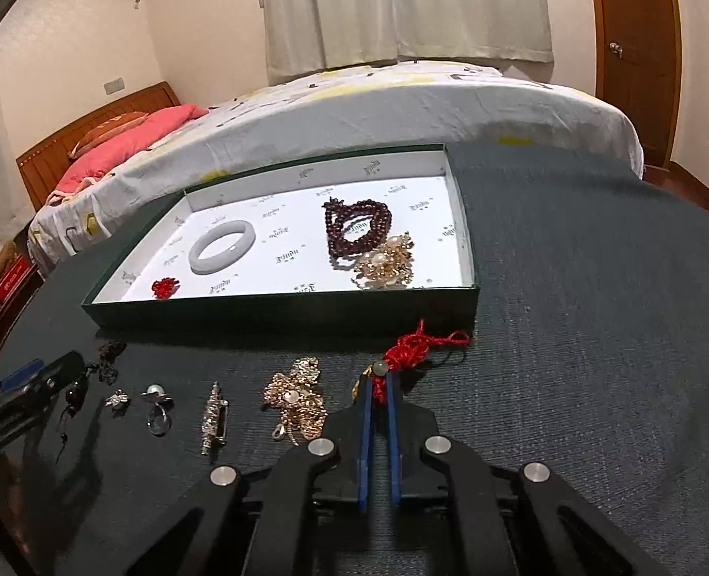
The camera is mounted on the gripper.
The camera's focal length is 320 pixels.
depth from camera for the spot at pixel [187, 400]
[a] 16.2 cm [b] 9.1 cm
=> [a]
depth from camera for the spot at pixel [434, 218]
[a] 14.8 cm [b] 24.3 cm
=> [b]
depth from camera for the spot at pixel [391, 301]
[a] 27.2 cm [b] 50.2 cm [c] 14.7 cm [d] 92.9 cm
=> [c]
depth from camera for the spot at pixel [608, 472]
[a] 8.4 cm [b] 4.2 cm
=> [a]
